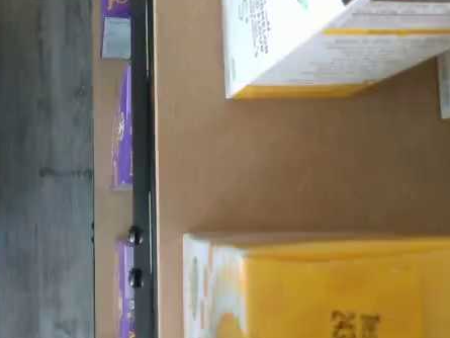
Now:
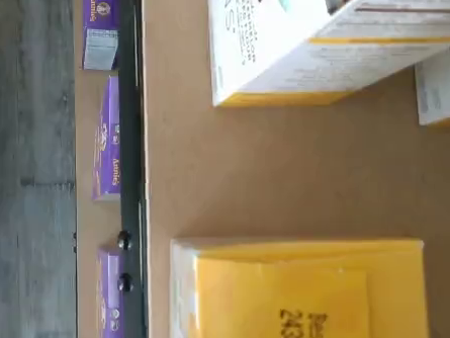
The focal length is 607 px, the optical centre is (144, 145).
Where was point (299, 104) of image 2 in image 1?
[316, 97]
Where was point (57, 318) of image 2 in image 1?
[75, 307]
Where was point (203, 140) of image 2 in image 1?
[216, 133]
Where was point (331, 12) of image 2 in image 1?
[345, 2]
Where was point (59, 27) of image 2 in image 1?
[77, 16]
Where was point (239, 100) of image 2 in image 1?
[252, 93]
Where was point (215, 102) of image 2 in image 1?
[228, 95]
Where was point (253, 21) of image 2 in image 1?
[266, 11]
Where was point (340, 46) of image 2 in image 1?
[356, 37]
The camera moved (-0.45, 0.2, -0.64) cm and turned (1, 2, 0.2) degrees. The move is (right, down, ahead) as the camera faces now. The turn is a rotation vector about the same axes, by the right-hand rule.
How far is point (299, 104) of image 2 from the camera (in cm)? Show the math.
Match in image 1: (316, 97)
Lens distortion: small
With the camera's turn undone = (316, 97) rotated by (-1, -2, -0.2) degrees = (293, 107)
Shift in x = 293 - 299 = -6 px, too small to triangulate
Estimated depth ≈ 26.6 cm
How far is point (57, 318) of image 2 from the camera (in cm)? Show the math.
Match in image 1: (75, 307)
Lens distortion: small
With the camera's turn undone = (75, 307) rotated by (-1, -2, -0.2) degrees = (54, 319)
Shift in x = 54 - 57 = -3 px, too small to triangulate
Estimated depth ≈ 94.5 cm
